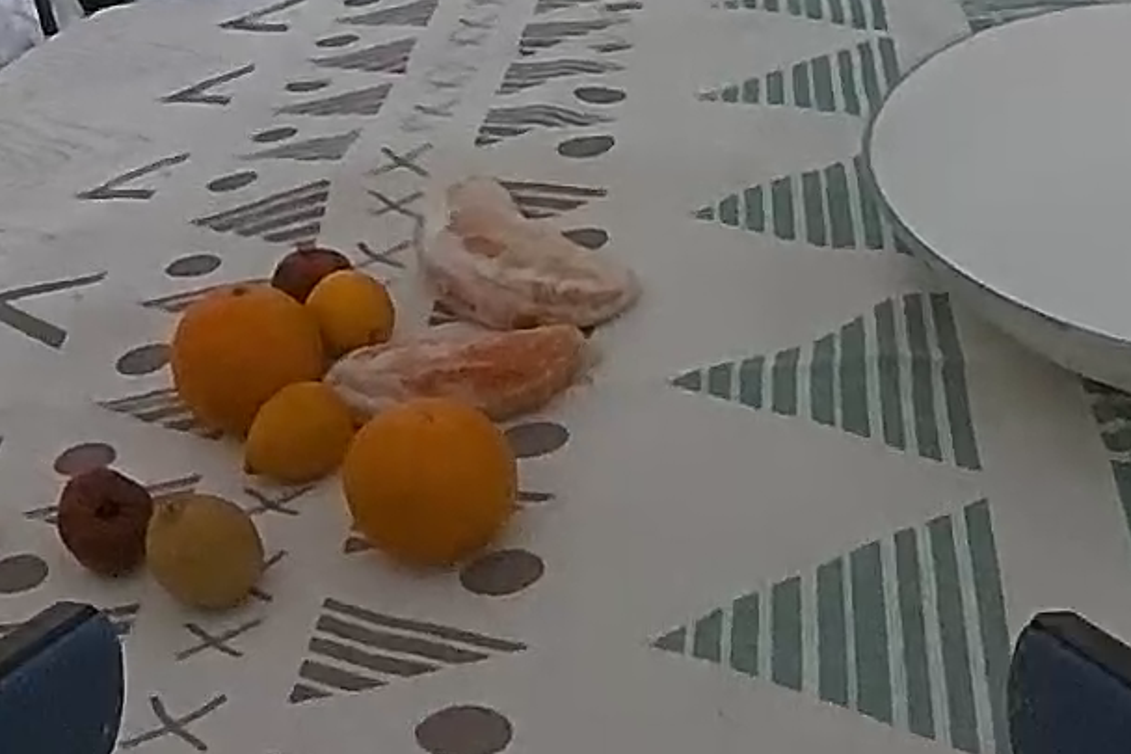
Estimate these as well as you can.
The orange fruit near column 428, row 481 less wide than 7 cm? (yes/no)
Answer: yes
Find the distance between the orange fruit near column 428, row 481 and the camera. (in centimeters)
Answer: 30.1
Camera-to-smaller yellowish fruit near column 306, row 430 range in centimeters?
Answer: 34.0
